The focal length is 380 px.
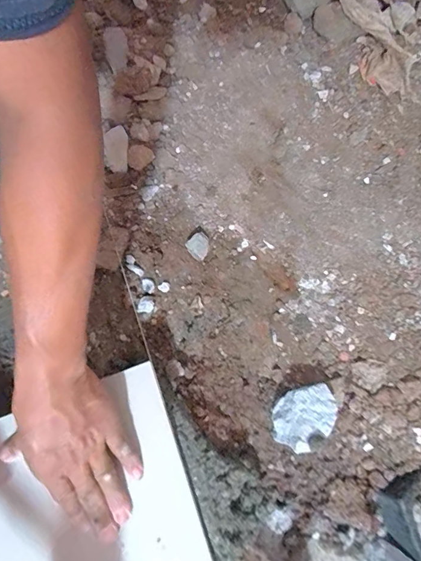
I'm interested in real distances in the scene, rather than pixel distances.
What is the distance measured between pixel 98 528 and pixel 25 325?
203mm

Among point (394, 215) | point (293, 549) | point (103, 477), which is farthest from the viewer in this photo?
point (394, 215)

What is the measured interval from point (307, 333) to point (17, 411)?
0.315 m

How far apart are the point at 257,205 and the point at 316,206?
7.7cm

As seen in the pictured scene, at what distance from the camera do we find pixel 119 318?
0.461 m

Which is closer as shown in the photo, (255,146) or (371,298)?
(371,298)

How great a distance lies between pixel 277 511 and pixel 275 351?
0.528 feet

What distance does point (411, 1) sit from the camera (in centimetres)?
50.2

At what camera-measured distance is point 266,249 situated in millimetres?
486

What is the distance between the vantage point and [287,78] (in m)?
0.512

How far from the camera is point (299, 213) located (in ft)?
1.628

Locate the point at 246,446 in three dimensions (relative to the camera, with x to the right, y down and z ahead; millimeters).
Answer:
(38, 174, 429)

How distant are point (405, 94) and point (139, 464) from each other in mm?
544

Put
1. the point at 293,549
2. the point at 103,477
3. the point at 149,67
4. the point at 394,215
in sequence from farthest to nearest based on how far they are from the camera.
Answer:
the point at 149,67, the point at 394,215, the point at 293,549, the point at 103,477

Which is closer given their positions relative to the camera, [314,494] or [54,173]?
[54,173]

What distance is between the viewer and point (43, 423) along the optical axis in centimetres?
31.7

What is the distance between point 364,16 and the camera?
1.630 feet

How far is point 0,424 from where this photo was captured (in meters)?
0.390

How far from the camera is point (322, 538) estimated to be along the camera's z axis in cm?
41.8

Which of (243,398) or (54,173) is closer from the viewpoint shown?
(54,173)

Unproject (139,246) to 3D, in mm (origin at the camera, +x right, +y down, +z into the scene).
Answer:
(-91, -45, 483)

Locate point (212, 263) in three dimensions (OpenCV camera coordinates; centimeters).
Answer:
(0.2, -2.3, 48.2)

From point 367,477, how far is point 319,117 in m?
0.435
